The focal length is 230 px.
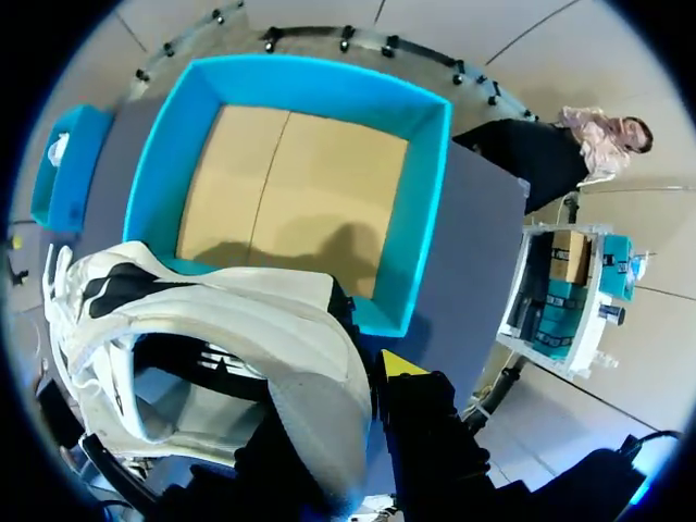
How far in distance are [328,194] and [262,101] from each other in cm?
20.7

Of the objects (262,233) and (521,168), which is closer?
(262,233)

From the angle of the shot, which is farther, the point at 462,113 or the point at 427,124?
the point at 462,113

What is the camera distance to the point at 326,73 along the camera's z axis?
20.5cm

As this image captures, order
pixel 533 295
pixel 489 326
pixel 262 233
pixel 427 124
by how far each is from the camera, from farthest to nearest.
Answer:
pixel 533 295, pixel 489 326, pixel 262 233, pixel 427 124

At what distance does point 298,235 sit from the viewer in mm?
339

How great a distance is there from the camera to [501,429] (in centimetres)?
122.6

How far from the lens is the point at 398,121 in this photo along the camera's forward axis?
29.7 centimetres

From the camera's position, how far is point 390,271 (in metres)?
0.312

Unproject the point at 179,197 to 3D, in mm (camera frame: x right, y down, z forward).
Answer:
(-300, -114, 272)

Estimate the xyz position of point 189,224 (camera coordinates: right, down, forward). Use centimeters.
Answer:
(-29.2, -7.2, 29.9)

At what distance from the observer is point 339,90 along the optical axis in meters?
0.242

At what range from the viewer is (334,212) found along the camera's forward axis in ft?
1.135

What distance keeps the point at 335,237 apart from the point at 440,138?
0.690ft

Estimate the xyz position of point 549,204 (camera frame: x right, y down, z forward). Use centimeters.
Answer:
(163.0, -54.7, 146.2)

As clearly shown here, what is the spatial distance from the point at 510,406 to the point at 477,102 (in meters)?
2.339

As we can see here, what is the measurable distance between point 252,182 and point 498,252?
483 mm

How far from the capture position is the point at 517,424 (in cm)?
113.1

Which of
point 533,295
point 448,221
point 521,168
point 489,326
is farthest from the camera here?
point 533,295

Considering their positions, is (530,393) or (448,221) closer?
(448,221)

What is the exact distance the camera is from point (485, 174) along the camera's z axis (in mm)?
399

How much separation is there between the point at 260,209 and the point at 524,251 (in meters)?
1.499
